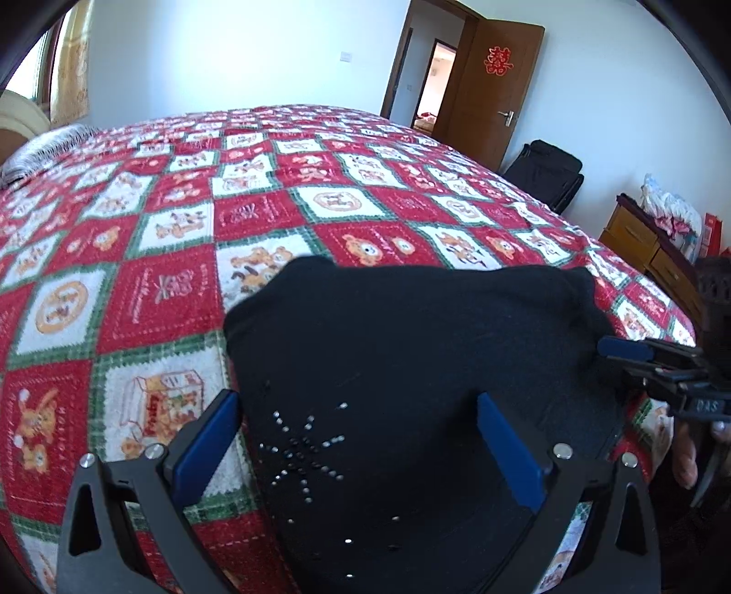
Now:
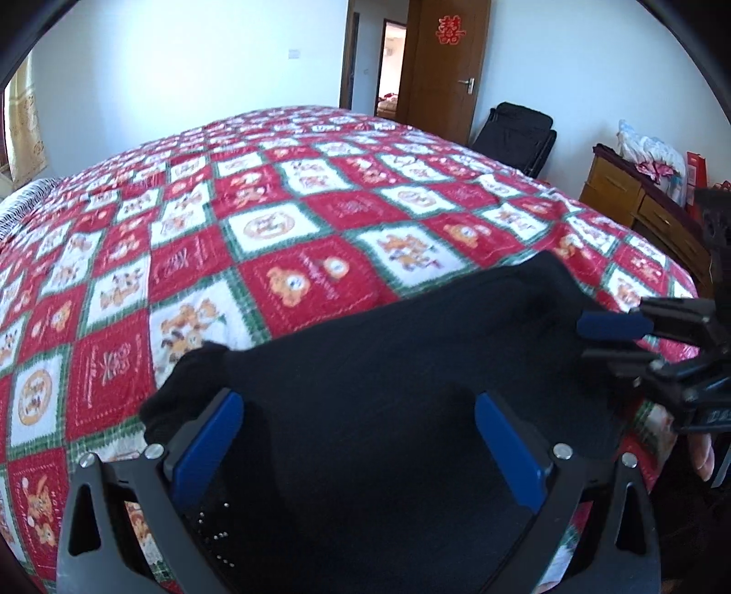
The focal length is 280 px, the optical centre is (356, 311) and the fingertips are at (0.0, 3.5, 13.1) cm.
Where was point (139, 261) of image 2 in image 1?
[200, 206]
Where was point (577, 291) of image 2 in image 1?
[593, 307]
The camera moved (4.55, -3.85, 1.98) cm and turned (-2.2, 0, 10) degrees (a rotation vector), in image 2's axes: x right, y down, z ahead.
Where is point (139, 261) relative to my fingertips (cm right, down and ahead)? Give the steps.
In image 1: (200, 206)
Lens distortion: too large to triangulate
Estimated depth ≈ 22.4 cm
Right of the camera ≈ -22.8 cm
Down from the camera ≈ -5.3 cm
From the fingertips = (right, down, depth) - fingertips = (-22.8, -5.3, 22.4) - (0.0, 3.5, 13.1) = (-22.8, -8.8, 9.3) cm
Would the fingertips close on that exact spot? no
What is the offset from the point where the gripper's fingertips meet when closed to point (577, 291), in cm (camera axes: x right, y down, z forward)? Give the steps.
In image 1: (593, 307)
Lens distortion: too large to triangulate
Estimated depth ≈ 17.1 cm
Right of the camera ≈ 17.6 cm
Down from the camera ≈ -1.6 cm
From the fingertips = (right, down, depth) - fingertips = (17.6, -1.6, 17.1) - (0.0, 3.5, 13.1) = (17.6, -5.1, 4.0) cm
Would the fingertips close on that exact spot? no
